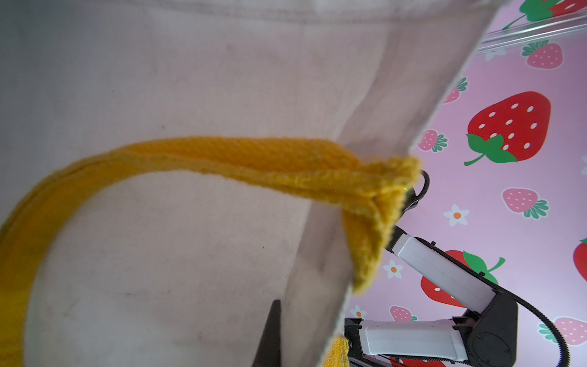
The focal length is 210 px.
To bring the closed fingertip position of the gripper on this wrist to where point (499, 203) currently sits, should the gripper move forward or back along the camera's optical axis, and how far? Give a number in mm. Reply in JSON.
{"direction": "forward", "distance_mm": 499}

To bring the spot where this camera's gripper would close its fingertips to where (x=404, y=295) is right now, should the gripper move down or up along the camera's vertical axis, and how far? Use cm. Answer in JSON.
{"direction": "down", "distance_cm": 28.7}

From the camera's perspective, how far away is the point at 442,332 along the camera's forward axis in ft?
1.30

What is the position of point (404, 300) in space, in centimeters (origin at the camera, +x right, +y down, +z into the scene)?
(42.3, 35.4, 71.8)

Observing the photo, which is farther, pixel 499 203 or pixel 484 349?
pixel 499 203

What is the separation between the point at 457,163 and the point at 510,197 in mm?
152

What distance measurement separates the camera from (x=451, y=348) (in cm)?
38.0

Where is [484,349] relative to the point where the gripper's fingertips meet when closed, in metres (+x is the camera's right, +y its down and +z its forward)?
(0.347, 0.202, 0.259)

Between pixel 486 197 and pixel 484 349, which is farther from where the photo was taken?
pixel 486 197

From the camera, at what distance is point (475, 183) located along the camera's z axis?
62.1cm

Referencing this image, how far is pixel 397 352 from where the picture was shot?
423mm

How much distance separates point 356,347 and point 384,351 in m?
0.06

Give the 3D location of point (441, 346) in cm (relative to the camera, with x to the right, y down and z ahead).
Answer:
(29.8, 27.3, 38.8)

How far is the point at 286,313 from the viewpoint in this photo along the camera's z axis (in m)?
0.08

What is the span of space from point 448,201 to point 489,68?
383 mm

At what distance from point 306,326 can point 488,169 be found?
0.81 metres

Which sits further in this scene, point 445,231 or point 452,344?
point 445,231

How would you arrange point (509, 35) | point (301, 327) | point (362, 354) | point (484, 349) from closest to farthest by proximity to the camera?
point (301, 327) → point (484, 349) → point (362, 354) → point (509, 35)

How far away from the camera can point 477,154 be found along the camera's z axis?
2.031 feet

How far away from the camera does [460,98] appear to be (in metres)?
0.64

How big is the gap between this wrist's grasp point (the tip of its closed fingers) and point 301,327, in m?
0.02

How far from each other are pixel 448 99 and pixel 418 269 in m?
0.54

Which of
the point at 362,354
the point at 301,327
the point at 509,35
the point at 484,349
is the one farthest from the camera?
the point at 509,35

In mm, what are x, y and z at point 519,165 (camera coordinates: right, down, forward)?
(658, -72, 574)

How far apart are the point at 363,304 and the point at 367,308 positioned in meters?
0.02

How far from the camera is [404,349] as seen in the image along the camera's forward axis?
16.44 inches

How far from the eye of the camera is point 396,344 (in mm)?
427
